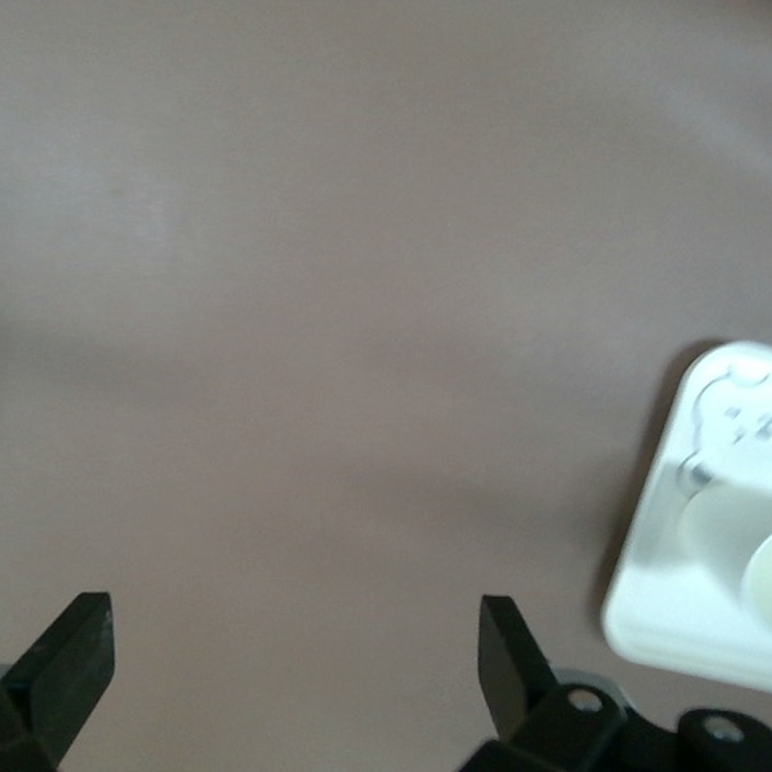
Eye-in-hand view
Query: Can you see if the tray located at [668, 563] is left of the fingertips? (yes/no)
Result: no
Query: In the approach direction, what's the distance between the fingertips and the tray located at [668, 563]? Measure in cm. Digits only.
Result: 24.4
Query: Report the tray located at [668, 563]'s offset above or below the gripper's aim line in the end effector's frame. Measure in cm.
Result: down by 7.3
